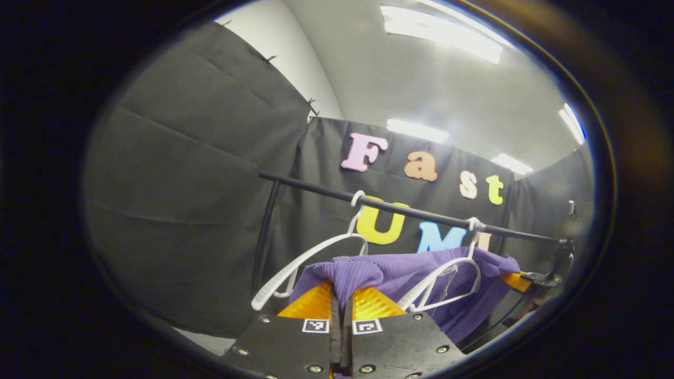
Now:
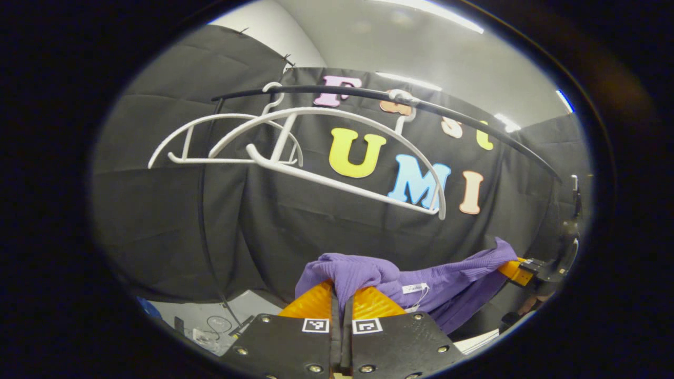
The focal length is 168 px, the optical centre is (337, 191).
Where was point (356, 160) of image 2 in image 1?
[382, 228]
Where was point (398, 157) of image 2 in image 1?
[421, 224]
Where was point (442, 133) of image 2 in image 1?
[459, 196]
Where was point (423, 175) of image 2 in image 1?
[442, 238]
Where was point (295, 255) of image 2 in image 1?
hidden
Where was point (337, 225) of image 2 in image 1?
hidden
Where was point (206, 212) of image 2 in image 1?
[229, 271]
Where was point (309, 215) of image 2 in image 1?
hidden
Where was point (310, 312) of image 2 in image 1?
on the gripper
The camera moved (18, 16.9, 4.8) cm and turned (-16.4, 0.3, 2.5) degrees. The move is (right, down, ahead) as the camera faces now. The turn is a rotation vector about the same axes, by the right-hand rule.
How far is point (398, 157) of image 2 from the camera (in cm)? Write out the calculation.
In image 1: (421, 224)
Lens distortion: too large to triangulate
Depth by eye ≈ 99.6 cm
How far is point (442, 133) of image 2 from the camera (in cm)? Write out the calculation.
In image 1: (459, 196)
Lens distortion: too large to triangulate
Depth by eye ≈ 95.7 cm
